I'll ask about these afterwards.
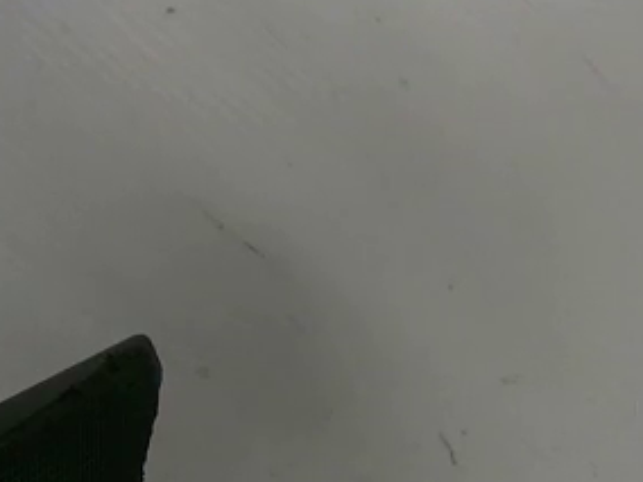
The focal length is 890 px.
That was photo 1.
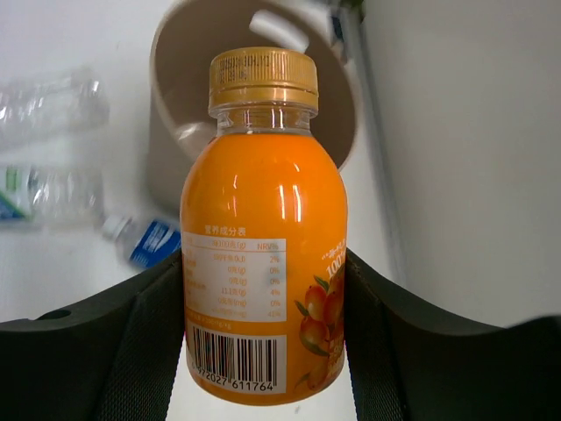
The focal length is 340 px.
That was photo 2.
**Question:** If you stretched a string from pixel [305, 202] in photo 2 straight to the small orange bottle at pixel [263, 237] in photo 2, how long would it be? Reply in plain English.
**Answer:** Measured point to point, pixel [305, 202] in photo 2 and the small orange bottle at pixel [263, 237] in photo 2 are 0.017m apart.

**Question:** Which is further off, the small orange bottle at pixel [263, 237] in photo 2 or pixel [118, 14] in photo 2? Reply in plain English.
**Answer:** Depth comparison of the small orange bottle at pixel [263, 237] in photo 2 and pixel [118, 14] in photo 2: the farther is pixel [118, 14] in photo 2.

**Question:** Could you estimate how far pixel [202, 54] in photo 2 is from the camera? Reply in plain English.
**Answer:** The range from the camera to pixel [202, 54] in photo 2 is 0.355m.

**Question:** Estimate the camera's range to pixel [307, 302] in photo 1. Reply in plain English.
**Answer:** In camera coordinates, pixel [307, 302] in photo 1 has a depth of 0.337m.

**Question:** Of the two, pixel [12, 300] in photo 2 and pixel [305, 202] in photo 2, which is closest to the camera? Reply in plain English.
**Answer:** Of pixel [12, 300] in photo 2 and pixel [305, 202] in photo 2, the one in front from the camera's view is pixel [305, 202] in photo 2.

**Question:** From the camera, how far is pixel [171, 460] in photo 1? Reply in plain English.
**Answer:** Relative to the camera, pixel [171, 460] in photo 1 sits at a depth of 0.355m.

